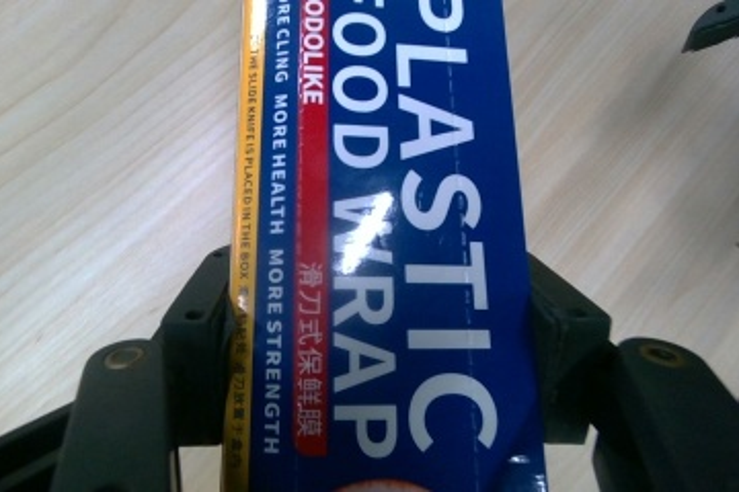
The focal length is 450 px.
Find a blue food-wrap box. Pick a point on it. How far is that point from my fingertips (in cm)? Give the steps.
Where the fingertips would meet: pixel (360, 275), depth ≈ 11.4 cm
Blue food-wrap box: pixel (384, 384), depth ≈ 7.7 cm
Ahead = object depth - fingertip depth = 7.7 - 11.4 = -3.7 cm
Right of the fingertips ≈ 0.1 cm
Down from the fingertips ≈ 1.6 cm
Distance = √(ahead² + right² + down²) = √((-3.7)² + 0.1² + 1.6²) = 4.0 cm
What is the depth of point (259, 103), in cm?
9.2
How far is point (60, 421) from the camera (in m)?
0.07
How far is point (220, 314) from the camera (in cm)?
7.7
